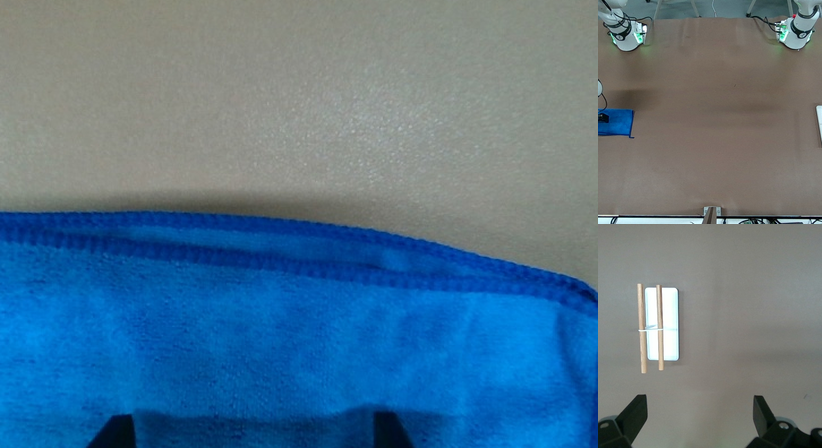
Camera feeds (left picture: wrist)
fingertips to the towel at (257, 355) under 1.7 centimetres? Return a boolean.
False
